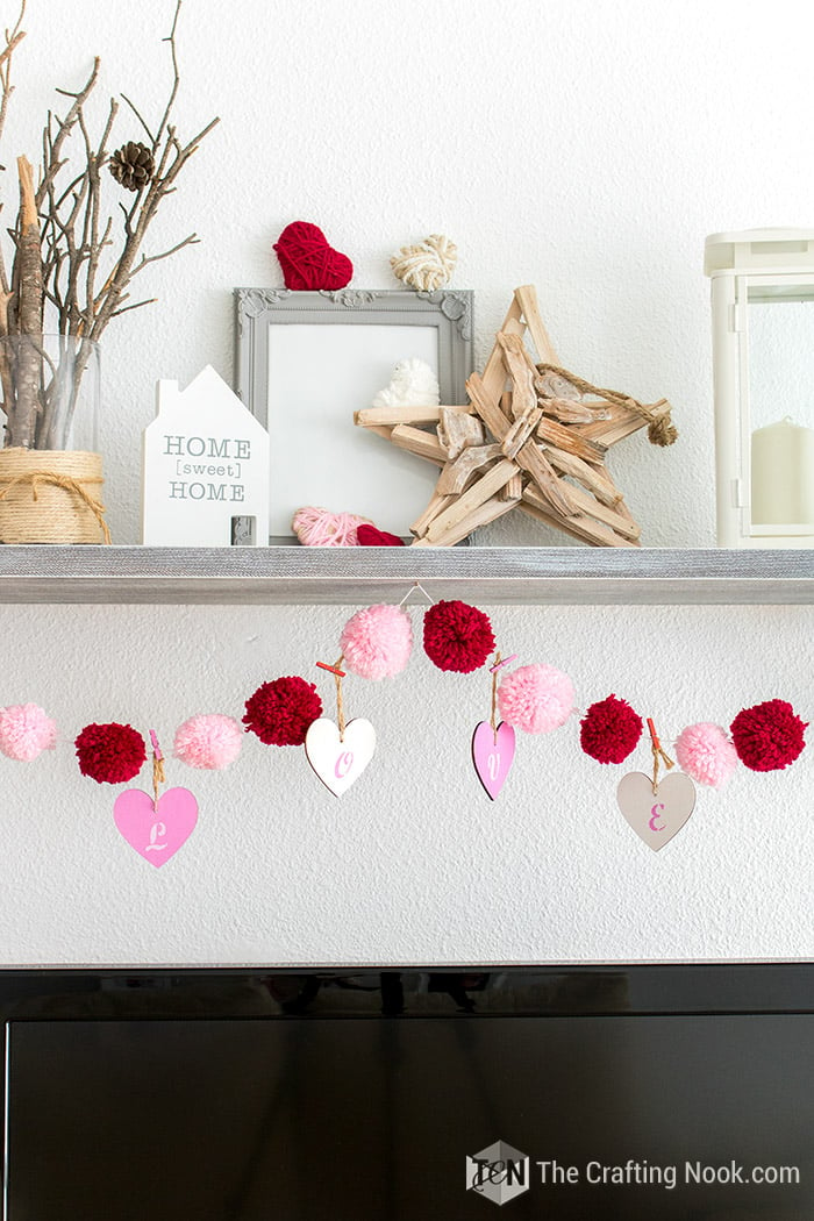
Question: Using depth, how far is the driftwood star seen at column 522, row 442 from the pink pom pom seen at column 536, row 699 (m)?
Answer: 0.25 m.

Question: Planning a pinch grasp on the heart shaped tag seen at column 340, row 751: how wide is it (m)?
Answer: 0.06 m.

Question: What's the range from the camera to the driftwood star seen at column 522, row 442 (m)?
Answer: 1.60 m.

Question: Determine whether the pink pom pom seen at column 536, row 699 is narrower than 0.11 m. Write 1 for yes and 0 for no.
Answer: 1

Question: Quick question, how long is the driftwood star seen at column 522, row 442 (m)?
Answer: 0.29 m.

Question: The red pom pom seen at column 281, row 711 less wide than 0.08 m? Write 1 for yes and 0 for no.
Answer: 1

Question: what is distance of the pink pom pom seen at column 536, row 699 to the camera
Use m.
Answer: 1.49 m.

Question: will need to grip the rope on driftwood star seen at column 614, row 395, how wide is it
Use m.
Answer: 0.01 m.

